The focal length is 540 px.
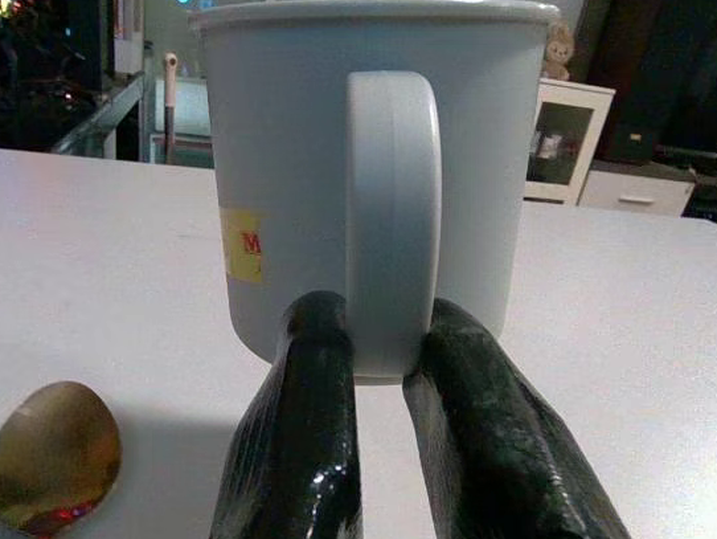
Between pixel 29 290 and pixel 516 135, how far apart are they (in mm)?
275

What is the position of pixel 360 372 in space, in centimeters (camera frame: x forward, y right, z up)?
(8.8, 0.0, -1.7)

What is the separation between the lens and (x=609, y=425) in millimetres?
262

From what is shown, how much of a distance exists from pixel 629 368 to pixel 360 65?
0.287 meters

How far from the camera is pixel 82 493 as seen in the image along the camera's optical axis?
17.3 cm

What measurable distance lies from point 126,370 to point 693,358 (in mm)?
331

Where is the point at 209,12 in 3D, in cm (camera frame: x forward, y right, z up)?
(11.5, -3.2, 5.5)

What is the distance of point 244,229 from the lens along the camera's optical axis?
0.129 metres

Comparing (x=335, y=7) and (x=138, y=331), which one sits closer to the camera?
(x=335, y=7)

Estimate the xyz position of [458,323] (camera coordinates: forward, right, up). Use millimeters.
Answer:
(87, 16, -9)

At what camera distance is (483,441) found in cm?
6.2

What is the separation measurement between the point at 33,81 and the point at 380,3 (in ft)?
3.116

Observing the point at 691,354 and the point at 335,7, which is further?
the point at 691,354

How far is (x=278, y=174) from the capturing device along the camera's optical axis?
0.369 feet

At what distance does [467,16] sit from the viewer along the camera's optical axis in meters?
0.098

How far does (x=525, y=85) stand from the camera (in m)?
0.118

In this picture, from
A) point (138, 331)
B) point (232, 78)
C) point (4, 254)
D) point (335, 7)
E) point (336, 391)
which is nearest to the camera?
point (336, 391)

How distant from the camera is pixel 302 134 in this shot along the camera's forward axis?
0.346 feet

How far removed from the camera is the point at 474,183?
0.116 meters

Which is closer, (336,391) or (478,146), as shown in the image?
(336,391)

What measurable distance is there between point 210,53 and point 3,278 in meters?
0.246

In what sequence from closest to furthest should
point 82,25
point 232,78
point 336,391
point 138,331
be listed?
1. point 336,391
2. point 232,78
3. point 138,331
4. point 82,25

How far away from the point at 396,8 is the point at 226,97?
0.046 metres
